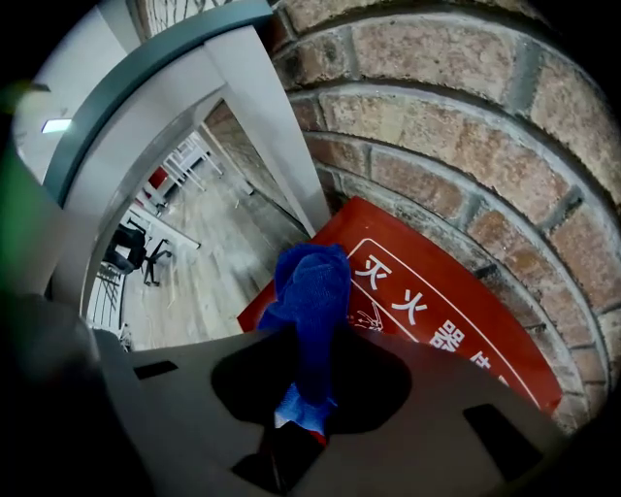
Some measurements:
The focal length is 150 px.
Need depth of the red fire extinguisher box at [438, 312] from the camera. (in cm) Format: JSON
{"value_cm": 8.4}

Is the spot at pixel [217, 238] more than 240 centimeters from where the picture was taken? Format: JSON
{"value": false}

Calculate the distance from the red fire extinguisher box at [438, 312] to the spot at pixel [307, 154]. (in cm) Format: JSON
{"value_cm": 22.9}

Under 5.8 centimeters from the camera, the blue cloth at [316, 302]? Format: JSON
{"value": false}

